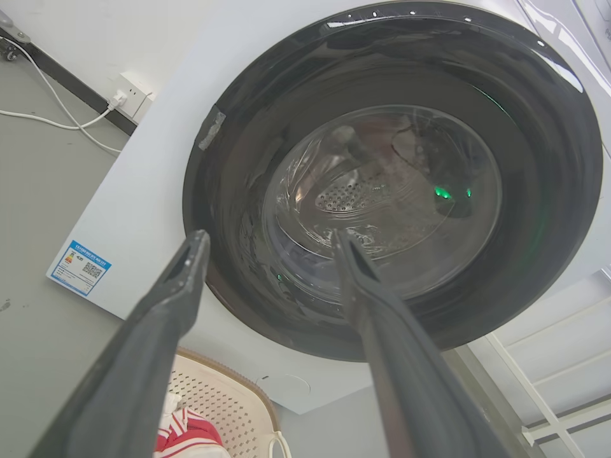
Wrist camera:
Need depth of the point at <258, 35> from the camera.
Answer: 30.6 cm
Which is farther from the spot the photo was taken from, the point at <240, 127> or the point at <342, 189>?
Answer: The point at <342, 189>
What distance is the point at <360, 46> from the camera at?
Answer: 30.3 cm
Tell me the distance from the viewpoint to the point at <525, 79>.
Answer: 31.9 cm
